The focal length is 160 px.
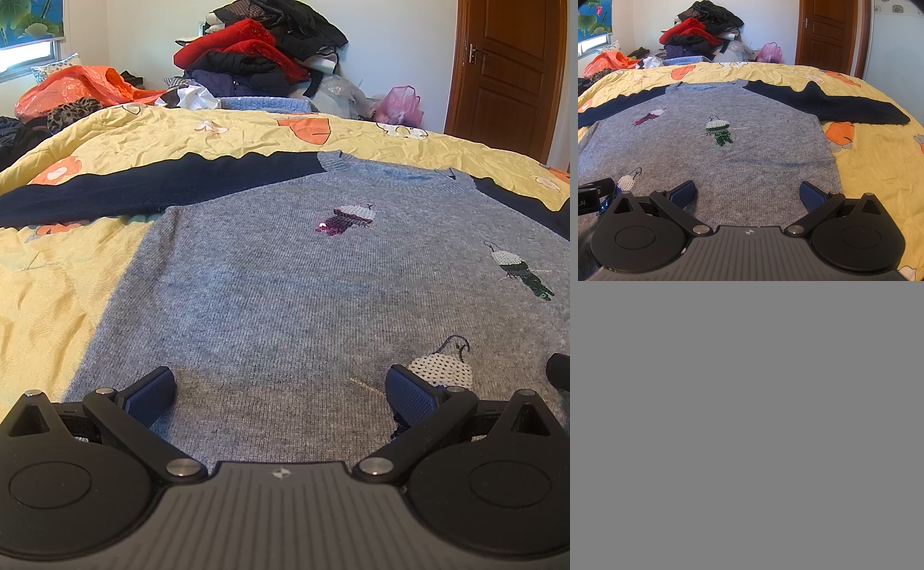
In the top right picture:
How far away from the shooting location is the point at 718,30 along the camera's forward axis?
1437mm

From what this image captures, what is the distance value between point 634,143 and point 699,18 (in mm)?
1799

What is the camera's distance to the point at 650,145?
7.51 inches

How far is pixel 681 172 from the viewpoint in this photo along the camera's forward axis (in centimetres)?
15.7

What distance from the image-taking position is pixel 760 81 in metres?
0.377

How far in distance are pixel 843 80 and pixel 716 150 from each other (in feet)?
1.790

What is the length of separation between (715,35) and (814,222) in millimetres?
1911

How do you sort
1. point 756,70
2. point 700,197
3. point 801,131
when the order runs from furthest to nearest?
point 756,70, point 801,131, point 700,197

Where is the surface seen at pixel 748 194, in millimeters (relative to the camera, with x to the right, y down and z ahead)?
(0, 44, 140)

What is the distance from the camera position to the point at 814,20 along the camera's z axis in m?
1.565

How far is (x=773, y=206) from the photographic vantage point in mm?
130

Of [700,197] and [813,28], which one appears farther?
[813,28]

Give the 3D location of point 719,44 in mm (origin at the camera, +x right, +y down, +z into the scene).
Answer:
(-332, -1134, 1556)

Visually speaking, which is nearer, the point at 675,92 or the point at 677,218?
the point at 677,218

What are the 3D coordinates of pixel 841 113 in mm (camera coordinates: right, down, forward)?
(168, -57, 256)

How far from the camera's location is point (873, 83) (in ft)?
2.923

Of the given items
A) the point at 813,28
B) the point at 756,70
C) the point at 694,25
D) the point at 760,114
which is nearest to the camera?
the point at 760,114

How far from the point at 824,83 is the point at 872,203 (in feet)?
1.449

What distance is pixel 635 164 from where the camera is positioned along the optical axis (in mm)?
161

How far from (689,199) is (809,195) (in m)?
0.095

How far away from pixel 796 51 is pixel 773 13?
639 millimetres

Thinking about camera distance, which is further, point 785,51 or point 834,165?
point 785,51

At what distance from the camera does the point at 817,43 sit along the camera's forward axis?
1.776 meters
